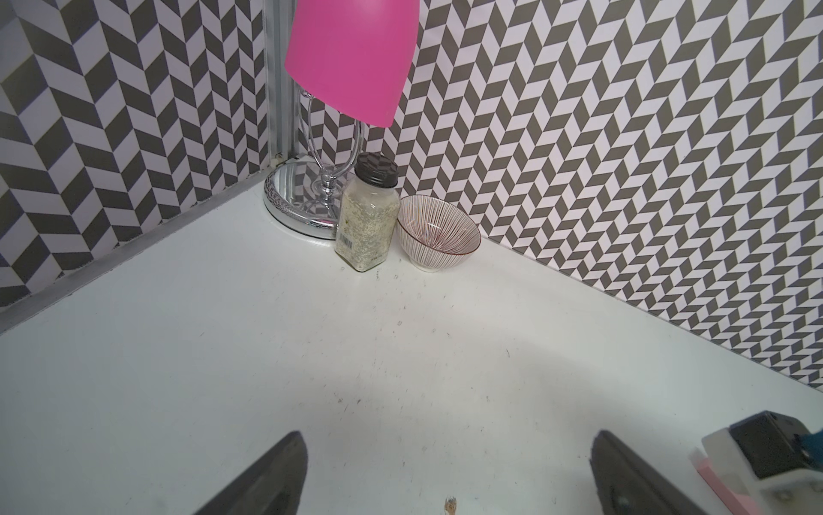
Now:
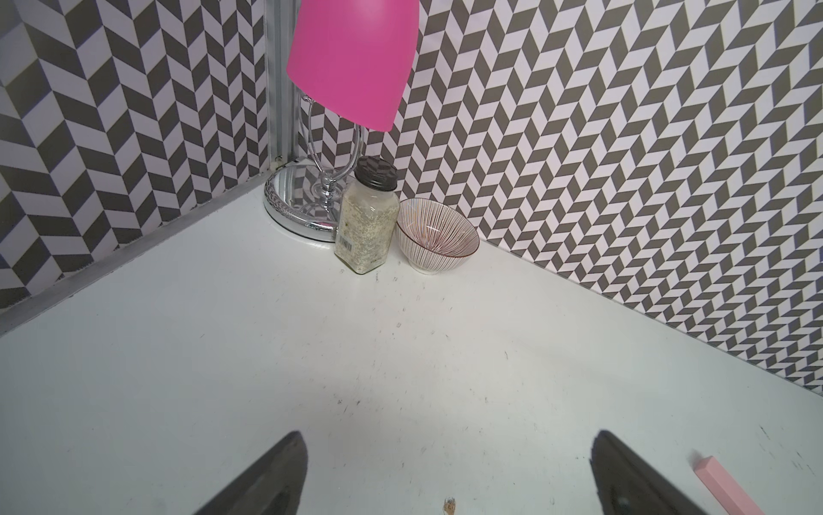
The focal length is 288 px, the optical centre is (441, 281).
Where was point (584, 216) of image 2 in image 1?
[587, 212]
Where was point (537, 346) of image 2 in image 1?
[539, 344]
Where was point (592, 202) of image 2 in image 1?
[594, 199]
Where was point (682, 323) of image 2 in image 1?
[685, 321]
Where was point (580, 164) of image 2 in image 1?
[583, 160]
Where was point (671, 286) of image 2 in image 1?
[675, 283]
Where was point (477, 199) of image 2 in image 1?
[479, 196]
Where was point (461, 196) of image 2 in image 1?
[462, 193]
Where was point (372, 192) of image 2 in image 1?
[372, 189]
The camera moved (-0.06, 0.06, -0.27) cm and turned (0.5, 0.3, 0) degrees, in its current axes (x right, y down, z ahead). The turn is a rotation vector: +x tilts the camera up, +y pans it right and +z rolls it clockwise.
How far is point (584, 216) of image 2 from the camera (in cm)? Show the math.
In image 1: (587, 212)
Lens distortion: small
With the camera's turn undone = (587, 212) rotated by (-0.5, -0.3, 0) degrees = (585, 215)
Parallax in x = 585 − 584 = 1 px, too small to triangulate
Depth by eye ≈ 48.9 cm
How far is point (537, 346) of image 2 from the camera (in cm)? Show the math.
In image 1: (539, 344)
Lens distortion: small
With the camera's turn undone = (539, 344) rotated by (-0.5, -0.3, 0) degrees = (538, 347)
Parallax in x = 538 − 537 = 1 px, too small to triangulate
Depth by eye ≈ 37.9 cm
